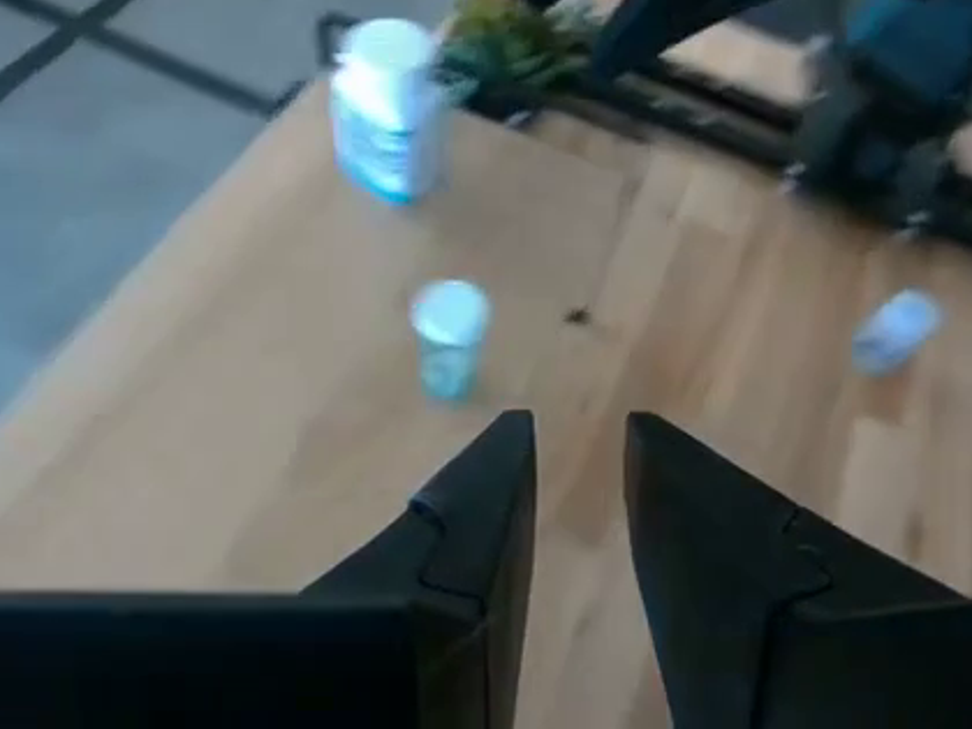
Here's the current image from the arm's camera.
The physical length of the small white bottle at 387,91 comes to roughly nine centimetres.
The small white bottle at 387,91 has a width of five centimetres.
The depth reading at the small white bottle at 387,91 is thirty-four centimetres.
